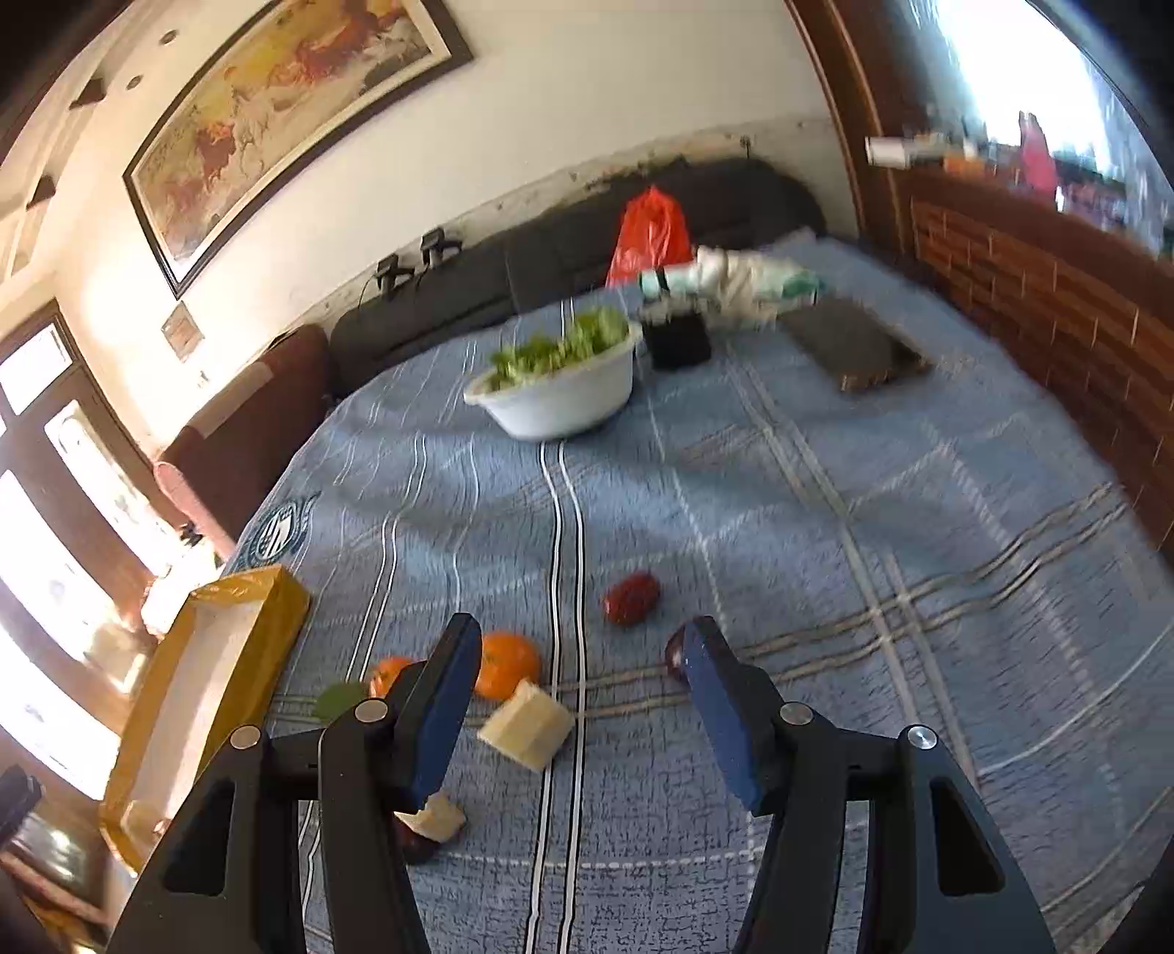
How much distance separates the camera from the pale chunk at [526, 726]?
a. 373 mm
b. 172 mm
b
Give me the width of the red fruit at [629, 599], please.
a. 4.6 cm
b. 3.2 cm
b
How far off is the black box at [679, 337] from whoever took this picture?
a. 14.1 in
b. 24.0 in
a
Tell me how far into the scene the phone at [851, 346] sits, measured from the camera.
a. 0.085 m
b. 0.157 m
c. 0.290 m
c
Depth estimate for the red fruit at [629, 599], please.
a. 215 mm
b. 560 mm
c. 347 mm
a
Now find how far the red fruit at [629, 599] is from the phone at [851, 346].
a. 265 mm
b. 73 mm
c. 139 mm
a
